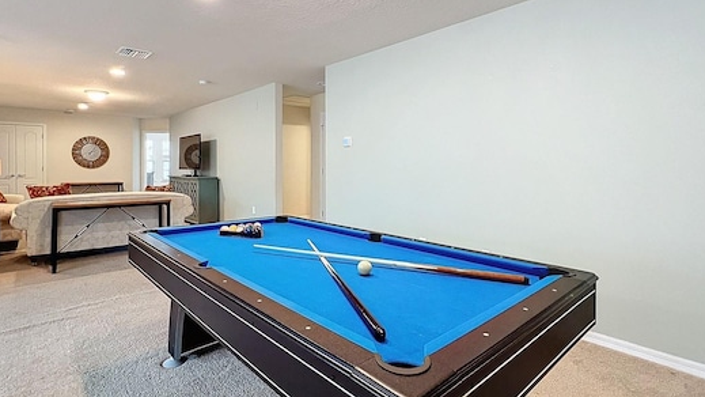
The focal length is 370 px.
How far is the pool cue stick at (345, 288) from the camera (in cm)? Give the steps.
Edges: (307, 241), (385, 342)
Physical span ≈ 36.6 cm
Span in the image = sqrt((385 - 307)^2 + (342 - 241)^2) = 128 px
Depth = focal length * physical span / span in the image = 370 * 36.6 / 128 = 105.8 cm
